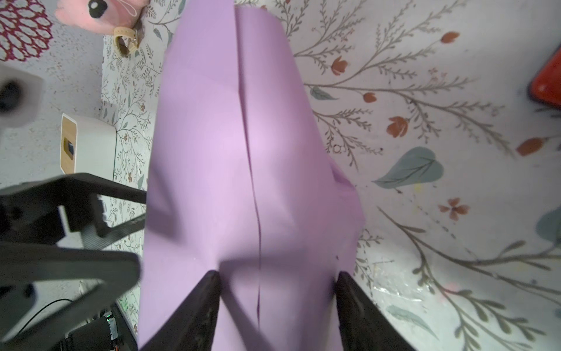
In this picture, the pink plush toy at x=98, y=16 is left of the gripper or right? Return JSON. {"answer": "left"}
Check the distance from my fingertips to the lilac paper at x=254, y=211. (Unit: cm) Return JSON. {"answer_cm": 3.8}
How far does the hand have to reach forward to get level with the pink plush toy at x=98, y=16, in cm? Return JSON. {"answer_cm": 28.5}
